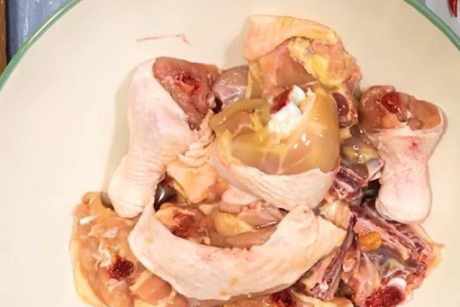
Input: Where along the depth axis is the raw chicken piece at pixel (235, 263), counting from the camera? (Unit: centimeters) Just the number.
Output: 55.2
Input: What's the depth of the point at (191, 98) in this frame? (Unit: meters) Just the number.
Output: 0.555
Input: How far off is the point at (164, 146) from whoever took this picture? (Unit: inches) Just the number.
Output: 21.9
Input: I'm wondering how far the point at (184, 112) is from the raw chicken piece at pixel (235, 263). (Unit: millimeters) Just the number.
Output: 91
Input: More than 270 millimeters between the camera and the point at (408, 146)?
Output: yes
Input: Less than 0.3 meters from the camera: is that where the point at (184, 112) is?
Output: no
